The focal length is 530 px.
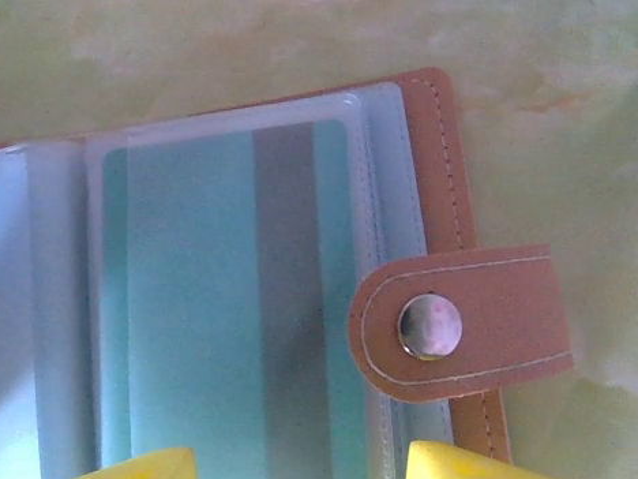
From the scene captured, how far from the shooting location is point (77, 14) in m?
0.135

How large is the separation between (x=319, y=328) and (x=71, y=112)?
0.083 meters

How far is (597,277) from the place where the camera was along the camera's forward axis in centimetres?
10.6

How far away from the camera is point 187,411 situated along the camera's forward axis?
0.100m

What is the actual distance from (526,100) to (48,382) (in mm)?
114

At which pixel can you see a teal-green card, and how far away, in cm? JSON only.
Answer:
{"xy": [195, 345], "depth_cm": 10.2}

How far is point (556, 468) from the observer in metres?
0.100

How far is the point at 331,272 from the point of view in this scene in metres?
0.103

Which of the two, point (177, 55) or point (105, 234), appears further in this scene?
point (177, 55)

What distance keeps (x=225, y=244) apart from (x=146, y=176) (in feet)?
0.074

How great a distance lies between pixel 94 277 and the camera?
10.7 centimetres

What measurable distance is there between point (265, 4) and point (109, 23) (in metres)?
0.040

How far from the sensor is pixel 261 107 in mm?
115

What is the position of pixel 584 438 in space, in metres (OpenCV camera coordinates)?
(0.050, 0.038, 0.101)

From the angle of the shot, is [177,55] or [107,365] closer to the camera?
[107,365]

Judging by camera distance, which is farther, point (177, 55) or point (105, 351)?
point (177, 55)

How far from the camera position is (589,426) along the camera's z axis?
0.101 metres

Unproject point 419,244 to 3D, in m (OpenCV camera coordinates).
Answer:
(0.020, 0.001, 0.107)
